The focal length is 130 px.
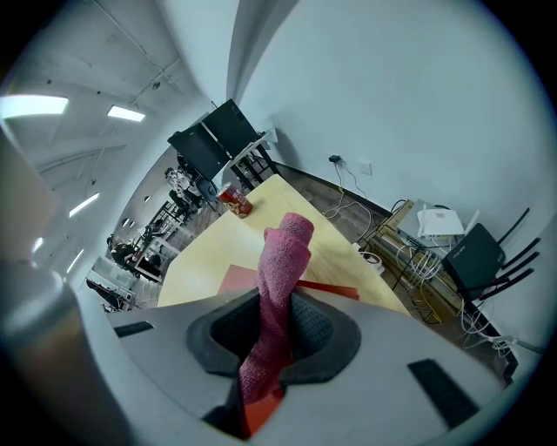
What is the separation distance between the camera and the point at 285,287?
0.088 m

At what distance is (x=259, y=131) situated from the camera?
1.932 meters

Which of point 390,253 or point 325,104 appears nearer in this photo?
point 390,253

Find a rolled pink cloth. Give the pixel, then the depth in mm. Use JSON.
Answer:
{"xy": [278, 288], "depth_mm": 87}

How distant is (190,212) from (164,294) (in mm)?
4348

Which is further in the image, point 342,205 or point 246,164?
point 246,164

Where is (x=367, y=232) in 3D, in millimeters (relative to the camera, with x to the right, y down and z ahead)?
(650, 91, 828)

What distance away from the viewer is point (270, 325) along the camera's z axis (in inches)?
3.14

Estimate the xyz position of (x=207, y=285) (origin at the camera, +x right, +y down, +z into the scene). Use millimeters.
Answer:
(-147, 140, 243)

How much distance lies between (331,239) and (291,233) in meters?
0.090

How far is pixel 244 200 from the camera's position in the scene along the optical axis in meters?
0.322

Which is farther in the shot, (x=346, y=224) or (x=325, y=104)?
(x=346, y=224)

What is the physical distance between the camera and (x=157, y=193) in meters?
3.606

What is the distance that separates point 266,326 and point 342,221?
1.075 meters

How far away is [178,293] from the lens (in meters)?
0.287

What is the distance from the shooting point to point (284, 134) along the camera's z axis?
4.449 ft

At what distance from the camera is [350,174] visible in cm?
88.3

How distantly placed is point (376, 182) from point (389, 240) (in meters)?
0.408
